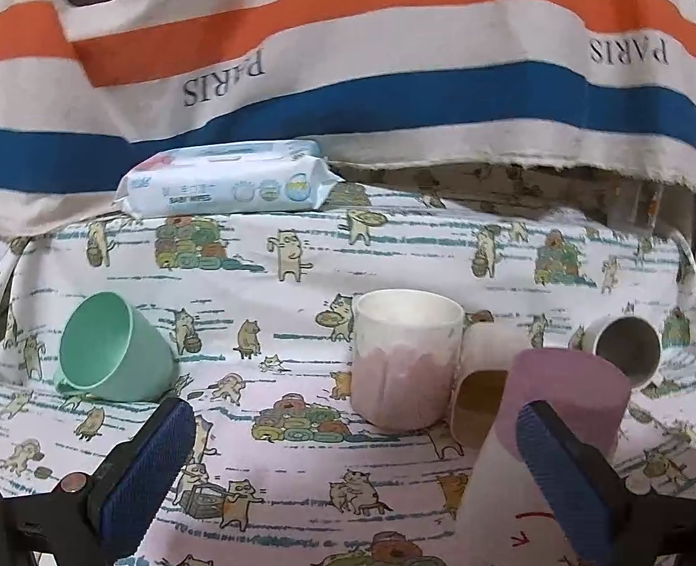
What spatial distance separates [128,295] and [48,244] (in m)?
0.11

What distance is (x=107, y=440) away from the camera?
0.766 ft

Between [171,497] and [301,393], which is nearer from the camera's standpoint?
[171,497]

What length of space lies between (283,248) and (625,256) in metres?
0.42

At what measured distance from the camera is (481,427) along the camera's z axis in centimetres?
25.0

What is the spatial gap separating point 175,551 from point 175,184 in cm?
29.2

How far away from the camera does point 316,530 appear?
0.597 ft

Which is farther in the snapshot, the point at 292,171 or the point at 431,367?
the point at 292,171

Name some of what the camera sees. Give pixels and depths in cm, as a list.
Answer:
- green cup (112, 347): 30.6 cm
- hanging striped cloth (329, 30): 34.5 cm
- white-and-pink cup (405, 361): 25.1 cm

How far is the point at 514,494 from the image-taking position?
0.474 ft

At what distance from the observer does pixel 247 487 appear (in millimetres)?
211

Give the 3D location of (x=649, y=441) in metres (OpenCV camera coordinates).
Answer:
(0.258, 0.134, 0.229)

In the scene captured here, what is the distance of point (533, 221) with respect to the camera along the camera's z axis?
1.297ft

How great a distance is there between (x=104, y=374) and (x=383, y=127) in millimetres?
375

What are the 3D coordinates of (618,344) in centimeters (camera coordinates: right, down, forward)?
(31.1, 6.9, 35.5)

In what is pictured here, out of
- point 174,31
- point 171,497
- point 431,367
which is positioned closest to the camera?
point 171,497

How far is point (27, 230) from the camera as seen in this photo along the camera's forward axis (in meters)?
0.29

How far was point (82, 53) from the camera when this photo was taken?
27.7 cm
